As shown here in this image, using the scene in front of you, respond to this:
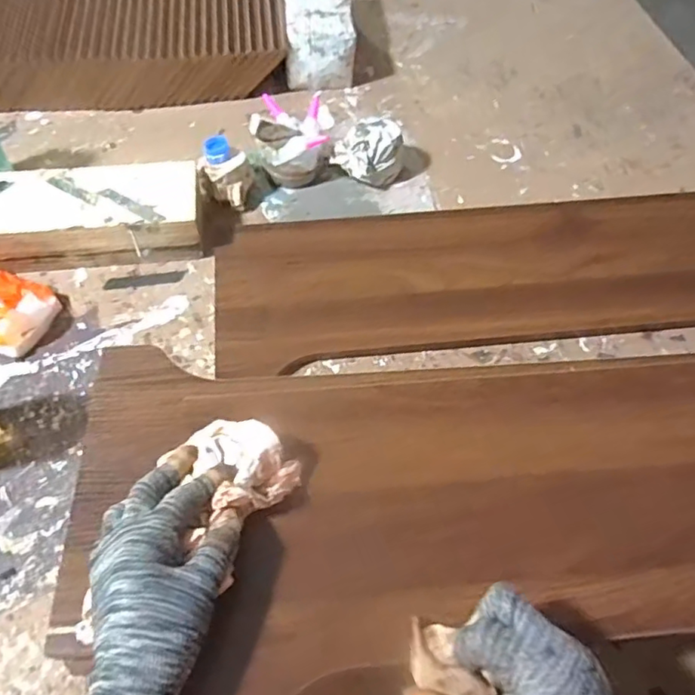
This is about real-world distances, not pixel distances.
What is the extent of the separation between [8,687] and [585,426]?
1.728ft

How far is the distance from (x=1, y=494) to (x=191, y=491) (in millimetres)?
290

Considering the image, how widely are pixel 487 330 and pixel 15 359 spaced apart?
0.561m

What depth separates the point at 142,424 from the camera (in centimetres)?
49.9

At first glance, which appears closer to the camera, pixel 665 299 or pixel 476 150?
pixel 665 299

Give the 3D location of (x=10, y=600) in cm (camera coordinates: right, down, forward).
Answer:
(-29.8, 22.3, 50.1)

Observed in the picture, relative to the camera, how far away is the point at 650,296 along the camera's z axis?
2.563ft

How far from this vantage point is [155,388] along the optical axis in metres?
0.520

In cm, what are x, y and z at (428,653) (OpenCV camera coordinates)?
(4.8, 18.4, 35.5)

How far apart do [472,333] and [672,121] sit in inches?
23.36

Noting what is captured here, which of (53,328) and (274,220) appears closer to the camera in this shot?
(53,328)

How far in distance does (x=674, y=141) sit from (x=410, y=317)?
588 mm

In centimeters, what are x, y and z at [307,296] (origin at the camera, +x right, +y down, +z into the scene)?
(-4.9, -6.1, 68.0)

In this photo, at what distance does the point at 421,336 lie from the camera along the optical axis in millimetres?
688

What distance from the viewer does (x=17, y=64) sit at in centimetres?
80.9

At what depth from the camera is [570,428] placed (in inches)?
20.22

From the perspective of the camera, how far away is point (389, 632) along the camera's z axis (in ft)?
1.371

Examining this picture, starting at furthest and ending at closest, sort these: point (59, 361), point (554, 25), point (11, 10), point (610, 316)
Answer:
point (554, 25)
point (11, 10)
point (610, 316)
point (59, 361)

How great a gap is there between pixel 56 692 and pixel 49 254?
0.484 m

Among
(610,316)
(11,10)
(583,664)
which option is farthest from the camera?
(11,10)

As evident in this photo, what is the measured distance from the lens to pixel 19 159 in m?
0.815

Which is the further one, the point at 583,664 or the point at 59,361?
the point at 59,361

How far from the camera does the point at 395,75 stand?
1003 mm
